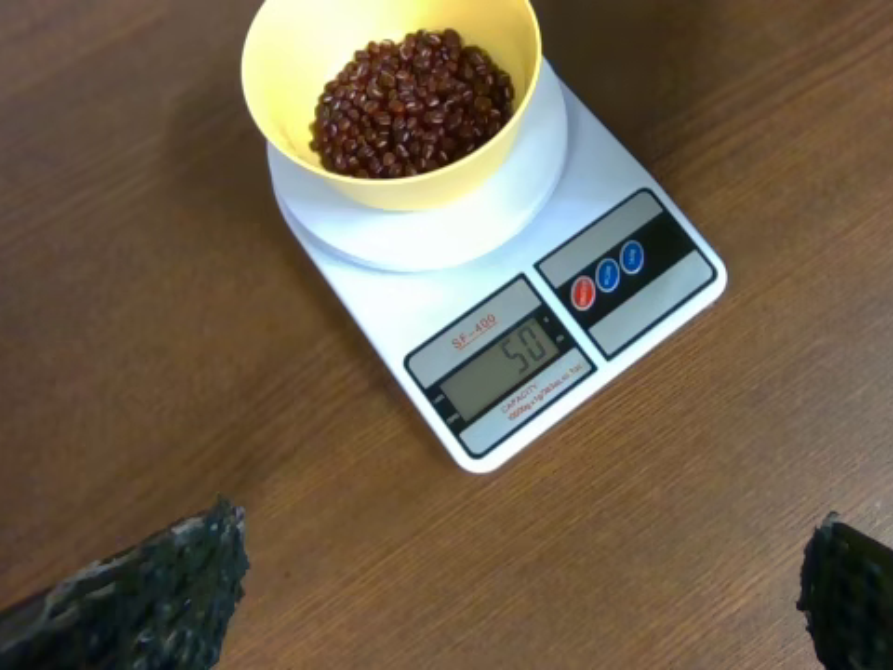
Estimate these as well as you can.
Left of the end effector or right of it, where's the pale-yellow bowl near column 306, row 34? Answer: Left.
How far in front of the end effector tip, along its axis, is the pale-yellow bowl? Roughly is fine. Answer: 227 millimetres.
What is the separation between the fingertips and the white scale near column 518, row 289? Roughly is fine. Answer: 189 millimetres.
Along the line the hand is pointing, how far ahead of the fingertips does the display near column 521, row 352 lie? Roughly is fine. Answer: 170 millimetres.
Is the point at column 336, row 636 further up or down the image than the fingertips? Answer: Down.
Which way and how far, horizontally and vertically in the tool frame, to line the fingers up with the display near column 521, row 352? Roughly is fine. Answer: 5 millimetres left / 54 millimetres down.
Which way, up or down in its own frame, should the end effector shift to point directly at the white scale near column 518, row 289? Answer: Down.
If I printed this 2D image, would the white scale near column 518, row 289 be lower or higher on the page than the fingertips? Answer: Higher.
